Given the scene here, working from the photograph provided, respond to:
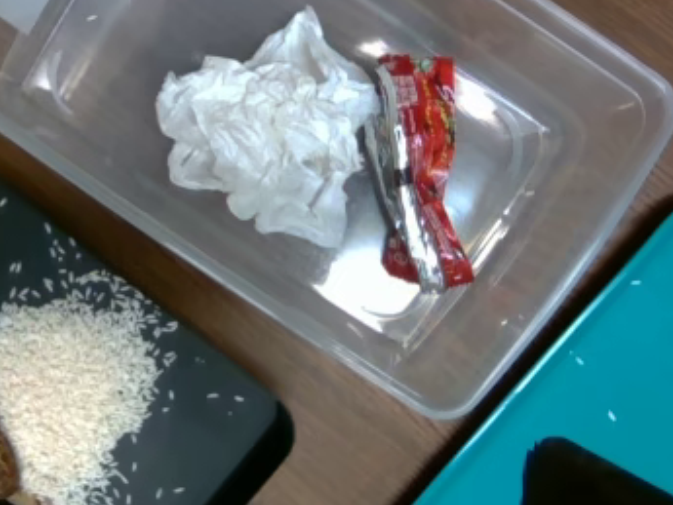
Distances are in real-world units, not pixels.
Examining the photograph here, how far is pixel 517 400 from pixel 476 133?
166 millimetres

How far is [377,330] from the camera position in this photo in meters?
0.41

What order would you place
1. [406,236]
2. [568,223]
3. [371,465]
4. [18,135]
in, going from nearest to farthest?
[18,135] → [406,236] → [568,223] → [371,465]

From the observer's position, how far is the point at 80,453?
391 mm

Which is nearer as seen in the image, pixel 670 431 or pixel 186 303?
pixel 186 303

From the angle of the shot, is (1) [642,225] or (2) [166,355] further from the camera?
(1) [642,225]

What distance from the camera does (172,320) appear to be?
0.39 m

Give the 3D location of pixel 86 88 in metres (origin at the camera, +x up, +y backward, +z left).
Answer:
(0.103, -0.376, 0.156)

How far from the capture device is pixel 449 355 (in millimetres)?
412

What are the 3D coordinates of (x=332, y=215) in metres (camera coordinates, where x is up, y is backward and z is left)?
(0.021, -0.367, 0.004)

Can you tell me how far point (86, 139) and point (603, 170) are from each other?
0.956ft

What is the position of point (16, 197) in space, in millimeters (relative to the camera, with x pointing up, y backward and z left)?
(35, -376, 203)

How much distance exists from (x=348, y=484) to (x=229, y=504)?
3.03 inches

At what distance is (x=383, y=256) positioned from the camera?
39.0 centimetres

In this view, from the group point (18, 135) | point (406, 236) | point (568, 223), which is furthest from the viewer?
point (568, 223)

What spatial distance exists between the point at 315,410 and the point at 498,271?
0.467 feet

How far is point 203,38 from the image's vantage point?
0.38 m

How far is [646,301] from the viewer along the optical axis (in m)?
0.42

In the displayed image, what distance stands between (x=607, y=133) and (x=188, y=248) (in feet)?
0.71

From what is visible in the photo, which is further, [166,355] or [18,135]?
[166,355]

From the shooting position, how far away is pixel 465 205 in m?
0.41

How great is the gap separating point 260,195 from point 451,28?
0.504 feet

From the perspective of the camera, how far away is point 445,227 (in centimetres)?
37.4
